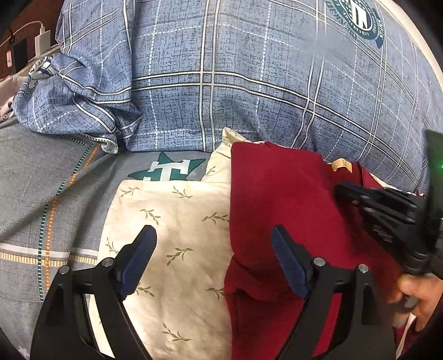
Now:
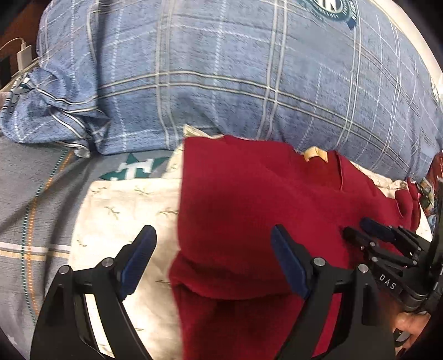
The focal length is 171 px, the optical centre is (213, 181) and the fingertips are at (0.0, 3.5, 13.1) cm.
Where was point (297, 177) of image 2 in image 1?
[327, 186]
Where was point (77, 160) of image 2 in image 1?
[103, 155]
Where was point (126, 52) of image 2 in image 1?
[165, 45]
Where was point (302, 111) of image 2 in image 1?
[335, 124]
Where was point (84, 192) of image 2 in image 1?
[111, 191]
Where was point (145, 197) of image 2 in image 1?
[186, 200]
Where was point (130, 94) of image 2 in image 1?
[168, 89]
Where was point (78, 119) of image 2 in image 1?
[107, 111]
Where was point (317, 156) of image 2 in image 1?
[343, 167]
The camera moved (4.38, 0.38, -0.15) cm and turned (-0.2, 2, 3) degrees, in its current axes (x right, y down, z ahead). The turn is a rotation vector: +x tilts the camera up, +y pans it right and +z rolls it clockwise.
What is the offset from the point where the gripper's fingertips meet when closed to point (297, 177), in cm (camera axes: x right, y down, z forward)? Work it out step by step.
Match in image 1: (327, 186)
Lens distortion: too large to triangulate
Estimated depth ≈ 20.2 cm
Right of the camera ≈ 11.0 cm
Down from the camera ≈ -0.4 cm
From the fingertips = (right, down, depth) - fingertips = (11.0, -0.4, 20.2) - (0.0, 3.5, 13.1) = (11.0, -3.9, 7.1) cm
Between the fingers? no
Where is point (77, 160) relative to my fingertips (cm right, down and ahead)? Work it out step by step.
Match in image 1: (103, 155)
Lens distortion: too large to triangulate
Estimated depth ≈ 19.1 cm
Right of the camera ≈ -20.0 cm
Down from the camera ≈ -3.1 cm
From the fingertips = (right, down, depth) - fingertips = (-20.0, -3.1, 19.1) - (0.0, 3.5, 13.1) = (-20.0, -6.6, 6.0) cm
Between the fingers? no
